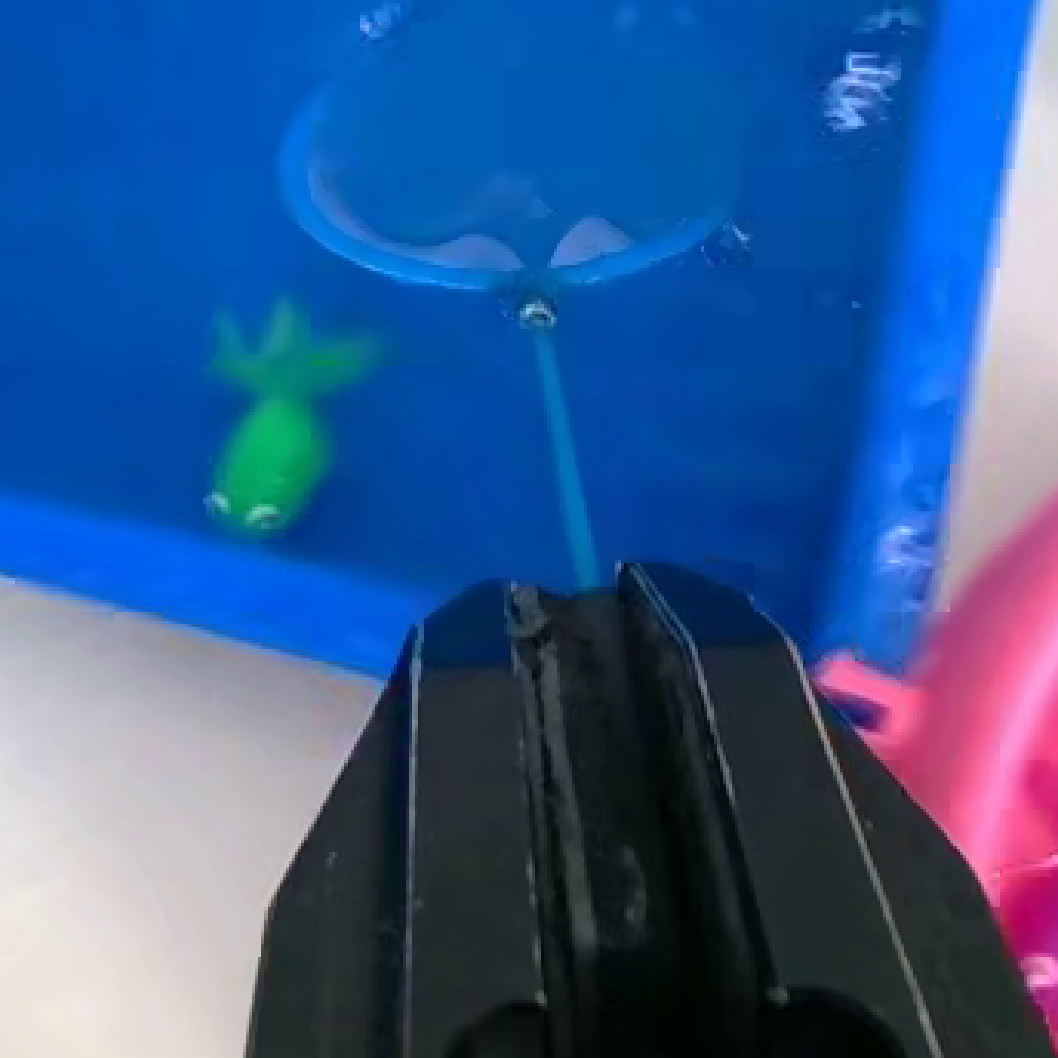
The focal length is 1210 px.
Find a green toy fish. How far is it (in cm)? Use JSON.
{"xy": [278, 453], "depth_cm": 19.2}
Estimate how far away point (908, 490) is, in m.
0.13
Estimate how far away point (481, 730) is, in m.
0.07
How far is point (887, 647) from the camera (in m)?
0.13
